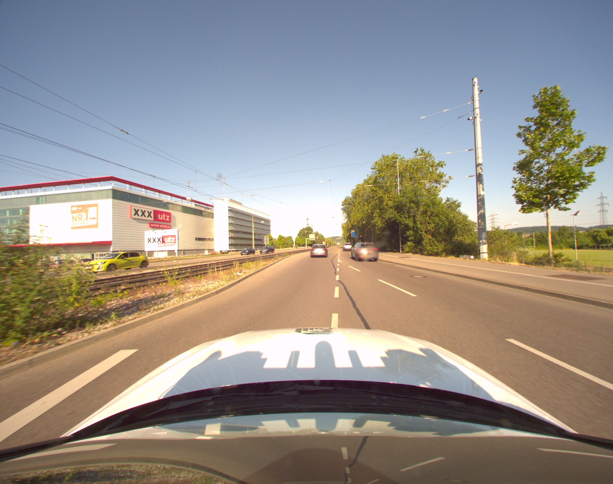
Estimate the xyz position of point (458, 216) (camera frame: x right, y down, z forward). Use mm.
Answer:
(18173, -2970, 28227)

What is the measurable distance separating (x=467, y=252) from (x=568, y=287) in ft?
39.7

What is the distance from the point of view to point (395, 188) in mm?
31109

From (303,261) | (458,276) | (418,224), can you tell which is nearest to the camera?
(458,276)

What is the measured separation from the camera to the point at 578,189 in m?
10.3

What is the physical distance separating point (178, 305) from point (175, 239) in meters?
48.3

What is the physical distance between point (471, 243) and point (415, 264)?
6772 millimetres

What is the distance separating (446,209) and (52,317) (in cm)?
3195

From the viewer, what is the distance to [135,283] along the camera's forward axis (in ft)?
36.7

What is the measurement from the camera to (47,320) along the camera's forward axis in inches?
145

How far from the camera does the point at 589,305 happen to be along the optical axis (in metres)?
5.41

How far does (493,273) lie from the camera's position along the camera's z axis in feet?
32.1

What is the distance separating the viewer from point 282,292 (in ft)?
23.3

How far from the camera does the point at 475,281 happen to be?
889cm

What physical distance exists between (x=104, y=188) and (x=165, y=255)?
171 feet

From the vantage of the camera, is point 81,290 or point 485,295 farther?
point 485,295

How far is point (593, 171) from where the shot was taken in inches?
380

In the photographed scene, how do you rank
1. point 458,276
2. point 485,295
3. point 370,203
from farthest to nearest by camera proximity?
1. point 370,203
2. point 458,276
3. point 485,295

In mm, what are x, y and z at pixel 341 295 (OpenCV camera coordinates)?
(914, 1579, 6744)

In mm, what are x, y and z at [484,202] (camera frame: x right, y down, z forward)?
(11538, -2524, 15246)

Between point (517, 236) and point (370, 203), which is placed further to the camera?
point (370, 203)

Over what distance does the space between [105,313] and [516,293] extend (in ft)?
34.5

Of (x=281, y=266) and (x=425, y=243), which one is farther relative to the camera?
(x=425, y=243)
